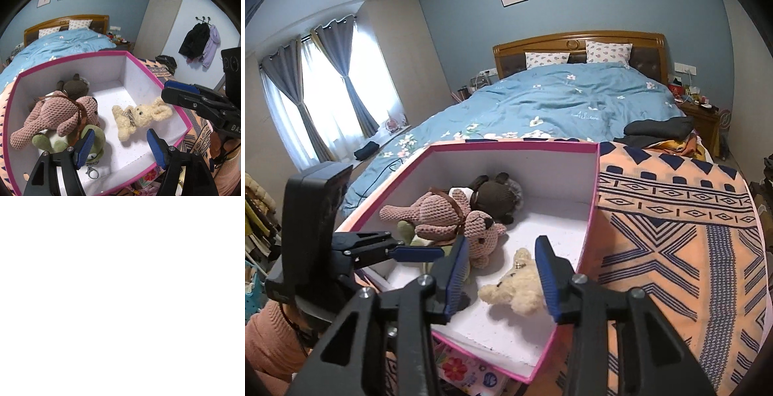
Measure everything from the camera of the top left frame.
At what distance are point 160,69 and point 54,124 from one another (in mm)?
524

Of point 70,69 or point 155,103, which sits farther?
point 70,69

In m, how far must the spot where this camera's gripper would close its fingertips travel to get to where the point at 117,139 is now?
0.069

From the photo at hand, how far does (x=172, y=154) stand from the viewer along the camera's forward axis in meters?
0.063

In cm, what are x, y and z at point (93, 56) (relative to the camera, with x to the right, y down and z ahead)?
(-6.5, -11.8, 18.8)

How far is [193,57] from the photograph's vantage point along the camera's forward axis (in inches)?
33.69

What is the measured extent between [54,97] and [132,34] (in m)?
2.363

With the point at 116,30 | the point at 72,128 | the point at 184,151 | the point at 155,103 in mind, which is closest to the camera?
the point at 72,128

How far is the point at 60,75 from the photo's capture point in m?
0.176

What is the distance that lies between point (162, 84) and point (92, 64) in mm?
168

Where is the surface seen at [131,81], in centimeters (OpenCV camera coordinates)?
(2.8, -6.6, 24.3)

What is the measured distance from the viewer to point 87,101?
5.77 inches

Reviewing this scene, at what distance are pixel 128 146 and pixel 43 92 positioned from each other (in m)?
0.248

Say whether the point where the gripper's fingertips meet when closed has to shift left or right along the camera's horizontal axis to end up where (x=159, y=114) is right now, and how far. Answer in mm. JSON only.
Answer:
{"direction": "right", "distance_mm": 59}

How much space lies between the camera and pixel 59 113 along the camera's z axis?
0.108m

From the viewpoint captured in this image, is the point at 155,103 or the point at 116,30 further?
the point at 116,30

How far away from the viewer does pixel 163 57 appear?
124.2 centimetres

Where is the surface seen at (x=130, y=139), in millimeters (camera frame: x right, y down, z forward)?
(20, 73, 194)

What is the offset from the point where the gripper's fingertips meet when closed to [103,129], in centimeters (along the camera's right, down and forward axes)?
(-3.8, 1.5, 6.4)

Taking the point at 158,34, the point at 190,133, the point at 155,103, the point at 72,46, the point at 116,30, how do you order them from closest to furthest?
the point at 155,103
the point at 190,133
the point at 72,46
the point at 158,34
the point at 116,30

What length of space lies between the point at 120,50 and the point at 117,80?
0.466m

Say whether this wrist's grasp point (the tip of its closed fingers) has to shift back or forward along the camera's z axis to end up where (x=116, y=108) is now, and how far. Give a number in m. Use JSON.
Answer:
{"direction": "forward", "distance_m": 0.059}

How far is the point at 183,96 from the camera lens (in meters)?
0.075

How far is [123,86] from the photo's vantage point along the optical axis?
282 millimetres

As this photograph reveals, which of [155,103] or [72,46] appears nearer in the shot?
[155,103]

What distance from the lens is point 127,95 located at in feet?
0.877
